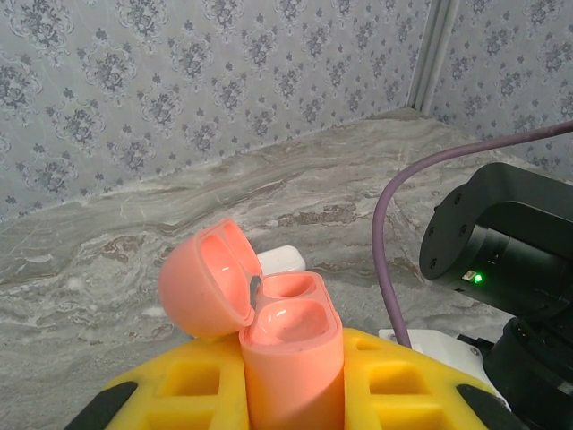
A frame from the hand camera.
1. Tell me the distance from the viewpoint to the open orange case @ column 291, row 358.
5.8 cm.
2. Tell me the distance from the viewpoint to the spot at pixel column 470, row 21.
72.7 cm.
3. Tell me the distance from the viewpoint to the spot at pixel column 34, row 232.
46.0 cm.
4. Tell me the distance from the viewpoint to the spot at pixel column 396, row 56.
76.7 cm.
